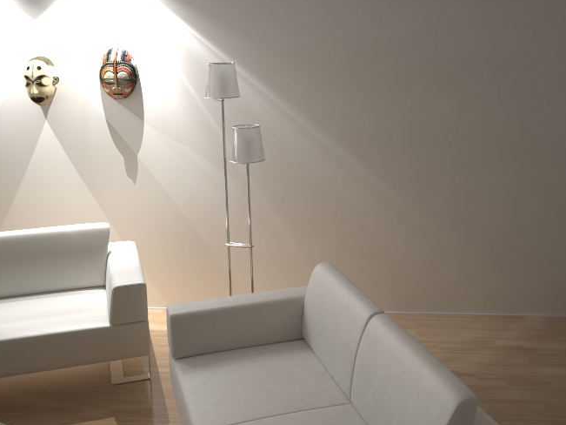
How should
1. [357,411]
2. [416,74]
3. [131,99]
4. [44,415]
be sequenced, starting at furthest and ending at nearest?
1. [131,99]
2. [416,74]
3. [44,415]
4. [357,411]

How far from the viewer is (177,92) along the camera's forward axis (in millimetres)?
4962

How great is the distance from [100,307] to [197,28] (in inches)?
72.0

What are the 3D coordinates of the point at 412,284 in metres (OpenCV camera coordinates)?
(0.84, 0.46, 4.97)

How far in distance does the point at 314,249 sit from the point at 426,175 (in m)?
0.88

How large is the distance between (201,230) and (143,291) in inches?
45.9

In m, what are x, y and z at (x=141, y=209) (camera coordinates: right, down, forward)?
(-0.94, -0.03, 5.20)

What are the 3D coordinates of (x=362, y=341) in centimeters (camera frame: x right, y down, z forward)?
(31, 49, 298)

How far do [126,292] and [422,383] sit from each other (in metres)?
1.95

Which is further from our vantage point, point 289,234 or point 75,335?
point 289,234

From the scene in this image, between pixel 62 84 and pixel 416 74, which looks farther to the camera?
pixel 62 84

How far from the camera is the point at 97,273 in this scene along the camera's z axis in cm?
457

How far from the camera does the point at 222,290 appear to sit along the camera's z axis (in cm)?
522

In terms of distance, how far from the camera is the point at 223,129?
4.41 meters

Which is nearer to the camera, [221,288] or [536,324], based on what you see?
[536,324]

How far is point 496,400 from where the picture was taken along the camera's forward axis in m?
3.85

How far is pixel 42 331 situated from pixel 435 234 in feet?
7.81

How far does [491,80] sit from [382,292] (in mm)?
1529

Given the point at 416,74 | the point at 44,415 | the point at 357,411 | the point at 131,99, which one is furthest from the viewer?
the point at 131,99

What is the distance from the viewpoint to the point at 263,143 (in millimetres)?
4935

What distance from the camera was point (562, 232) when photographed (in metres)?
4.72

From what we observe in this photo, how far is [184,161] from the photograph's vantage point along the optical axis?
16.6 feet

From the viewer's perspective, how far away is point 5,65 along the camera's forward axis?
513 centimetres
